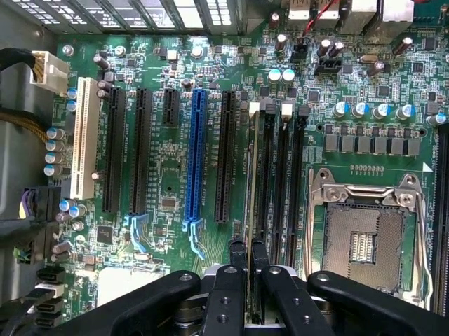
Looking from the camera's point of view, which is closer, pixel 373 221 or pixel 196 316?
pixel 196 316

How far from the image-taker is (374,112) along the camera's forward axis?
0.604 feet

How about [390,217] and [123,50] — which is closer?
[390,217]

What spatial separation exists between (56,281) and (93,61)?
0.16 meters

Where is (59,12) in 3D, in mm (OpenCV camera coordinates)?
(-109, -106, 181)

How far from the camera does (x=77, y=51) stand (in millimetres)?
209

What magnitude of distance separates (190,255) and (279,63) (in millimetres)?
151

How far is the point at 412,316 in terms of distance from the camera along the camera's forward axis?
0.08 m

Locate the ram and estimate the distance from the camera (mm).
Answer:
(252, 181), 186 mm

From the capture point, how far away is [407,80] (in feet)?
0.60

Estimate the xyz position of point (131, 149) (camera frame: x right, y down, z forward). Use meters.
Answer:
(-0.068, -0.016, 0.204)

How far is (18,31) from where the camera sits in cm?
18.6

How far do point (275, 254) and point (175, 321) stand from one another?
10.5 cm

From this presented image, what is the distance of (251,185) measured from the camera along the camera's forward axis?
18.8cm

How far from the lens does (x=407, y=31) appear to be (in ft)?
0.60

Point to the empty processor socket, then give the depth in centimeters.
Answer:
(365,246), 18.4 centimeters

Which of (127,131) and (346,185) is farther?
(127,131)

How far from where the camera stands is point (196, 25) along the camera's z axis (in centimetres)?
19.0

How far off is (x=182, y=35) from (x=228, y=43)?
0.04 m
